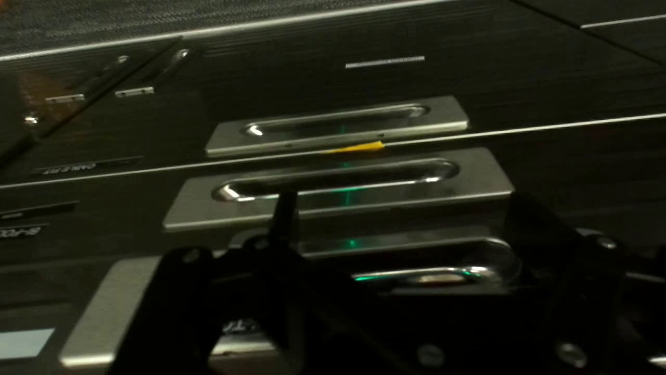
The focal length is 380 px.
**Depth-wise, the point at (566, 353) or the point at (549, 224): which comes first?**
The point at (566, 353).

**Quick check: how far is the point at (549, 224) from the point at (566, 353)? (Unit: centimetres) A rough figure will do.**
About 7 cm.

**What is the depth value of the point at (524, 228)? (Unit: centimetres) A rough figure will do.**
About 15 cm.

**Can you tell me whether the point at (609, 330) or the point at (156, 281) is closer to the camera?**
The point at (609, 330).

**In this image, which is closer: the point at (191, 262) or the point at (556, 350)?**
The point at (556, 350).

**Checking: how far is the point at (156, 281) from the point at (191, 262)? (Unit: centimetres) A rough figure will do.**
About 1 cm.

